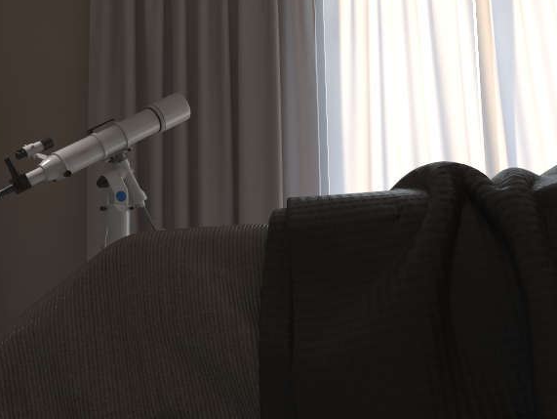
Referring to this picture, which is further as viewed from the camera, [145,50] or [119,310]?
[145,50]

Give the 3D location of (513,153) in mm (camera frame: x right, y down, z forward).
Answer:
(1103, -260, 3938)

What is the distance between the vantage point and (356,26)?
13.1ft

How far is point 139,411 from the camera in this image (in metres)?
0.66

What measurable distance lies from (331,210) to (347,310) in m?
0.09

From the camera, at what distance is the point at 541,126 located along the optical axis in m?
3.92

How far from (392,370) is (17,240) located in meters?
3.69

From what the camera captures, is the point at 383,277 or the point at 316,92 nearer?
the point at 383,277

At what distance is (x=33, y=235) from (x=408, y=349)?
12.0 feet

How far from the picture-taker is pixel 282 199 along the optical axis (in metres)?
3.80

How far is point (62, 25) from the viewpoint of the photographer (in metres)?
4.17

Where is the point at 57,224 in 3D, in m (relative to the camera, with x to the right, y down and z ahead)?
(-1.01, 0.06, 4.05)

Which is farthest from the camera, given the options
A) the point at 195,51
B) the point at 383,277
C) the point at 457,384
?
the point at 195,51

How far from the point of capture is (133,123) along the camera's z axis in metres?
3.34

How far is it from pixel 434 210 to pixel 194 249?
0.20 m

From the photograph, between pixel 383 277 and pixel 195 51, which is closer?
pixel 383 277

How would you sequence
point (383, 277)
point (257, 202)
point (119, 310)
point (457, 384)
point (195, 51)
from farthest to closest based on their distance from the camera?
point (195, 51) → point (257, 202) → point (119, 310) → point (383, 277) → point (457, 384)

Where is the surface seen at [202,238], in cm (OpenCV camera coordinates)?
(-6, 2, 72)

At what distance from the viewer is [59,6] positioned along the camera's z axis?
13.7 feet

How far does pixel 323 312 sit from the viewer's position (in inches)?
25.1

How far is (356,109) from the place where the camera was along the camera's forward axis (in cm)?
394

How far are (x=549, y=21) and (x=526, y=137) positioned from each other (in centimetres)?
57

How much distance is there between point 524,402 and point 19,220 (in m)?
3.73
